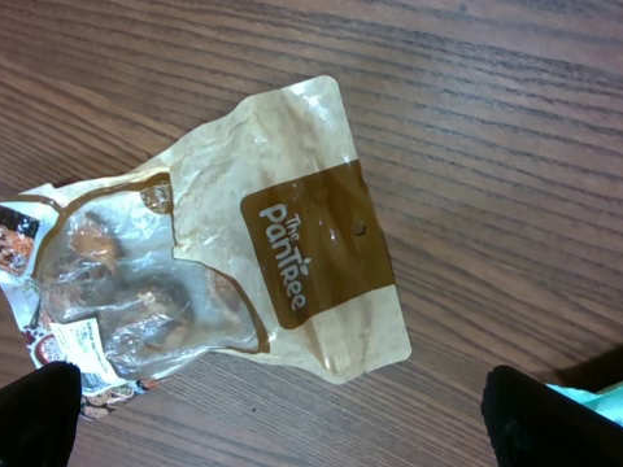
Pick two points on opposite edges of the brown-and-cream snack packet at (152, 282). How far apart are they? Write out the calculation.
Real size ≈ 21.4 cm
Opposite edges: (18, 324), (374, 215)
Apparent size = √((374 - 18)² + (324 - 215)²) = 372 px
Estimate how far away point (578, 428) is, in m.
0.07
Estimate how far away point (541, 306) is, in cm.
21.2
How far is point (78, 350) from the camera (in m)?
0.24
